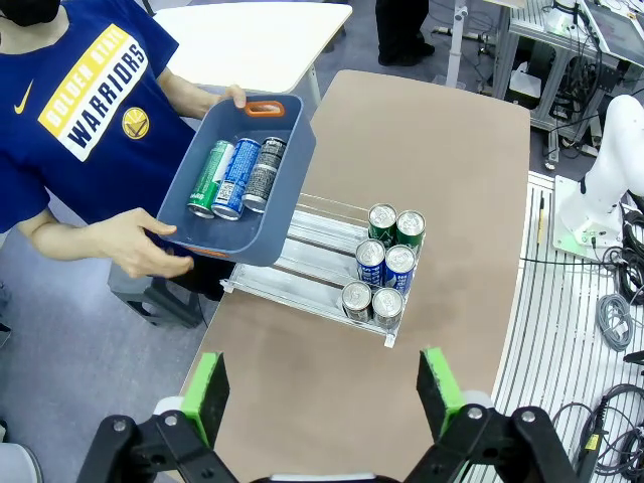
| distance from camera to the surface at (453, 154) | 0.852 m |
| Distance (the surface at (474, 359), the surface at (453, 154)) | 0.498 m |
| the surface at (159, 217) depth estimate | 0.540 m |
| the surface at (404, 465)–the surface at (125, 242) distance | 0.616 m |
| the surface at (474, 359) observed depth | 0.644 m |
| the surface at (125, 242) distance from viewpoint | 0.489 m |
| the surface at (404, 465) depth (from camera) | 0.578 m |
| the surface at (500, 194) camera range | 0.788 m |
